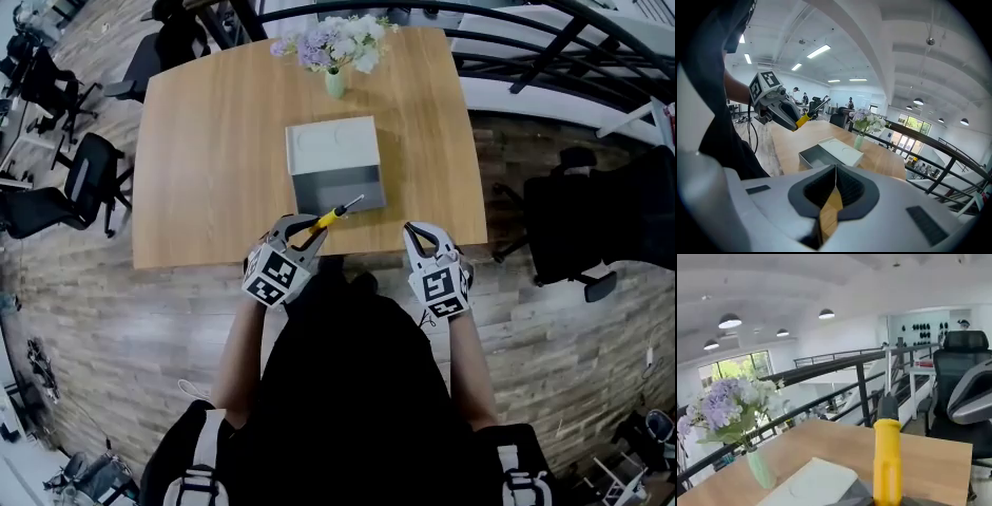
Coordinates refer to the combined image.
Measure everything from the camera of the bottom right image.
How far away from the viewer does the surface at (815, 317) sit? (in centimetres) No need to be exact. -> It's 685 centimetres away.
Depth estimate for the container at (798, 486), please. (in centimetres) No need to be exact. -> I'd estimate 33 centimetres.
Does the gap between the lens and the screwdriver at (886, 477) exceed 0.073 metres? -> yes
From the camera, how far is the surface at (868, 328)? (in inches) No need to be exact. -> Depth: 225 inches.
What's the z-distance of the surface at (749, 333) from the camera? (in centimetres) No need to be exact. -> Roughly 592 centimetres.
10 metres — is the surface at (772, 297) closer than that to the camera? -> yes
